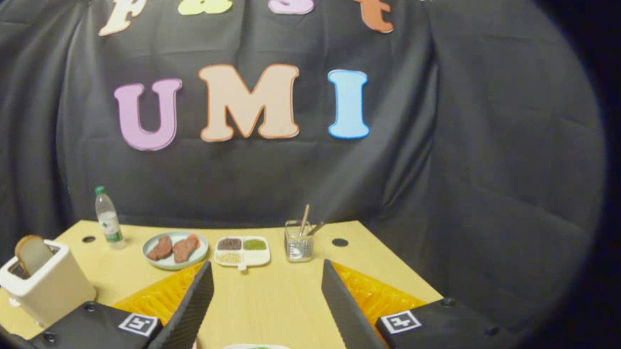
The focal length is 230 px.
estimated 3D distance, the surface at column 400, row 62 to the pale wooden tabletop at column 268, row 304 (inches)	43
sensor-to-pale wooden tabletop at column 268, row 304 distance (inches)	17
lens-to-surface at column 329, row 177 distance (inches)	36
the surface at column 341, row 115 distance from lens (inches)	34
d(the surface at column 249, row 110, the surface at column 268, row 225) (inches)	20
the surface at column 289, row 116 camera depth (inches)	32
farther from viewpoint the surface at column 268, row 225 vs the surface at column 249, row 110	surface at column 268, row 225
